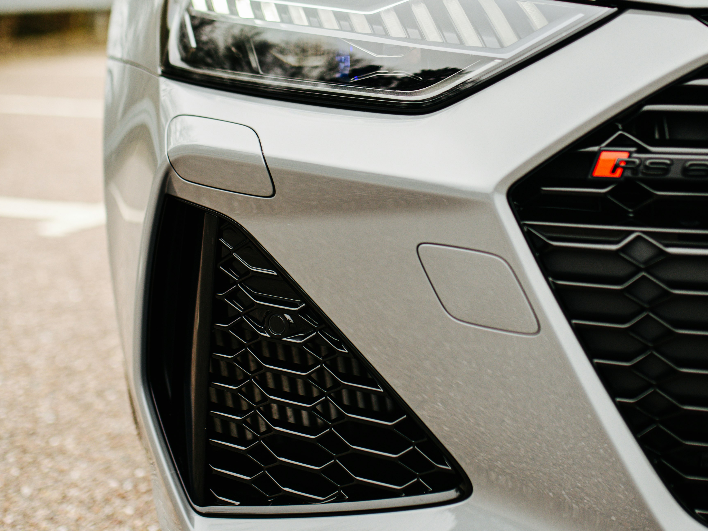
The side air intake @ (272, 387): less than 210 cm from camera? Yes
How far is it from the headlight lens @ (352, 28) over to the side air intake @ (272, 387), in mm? Approx. 459 mm
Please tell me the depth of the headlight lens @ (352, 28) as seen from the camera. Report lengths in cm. Approx. 159.9 cm
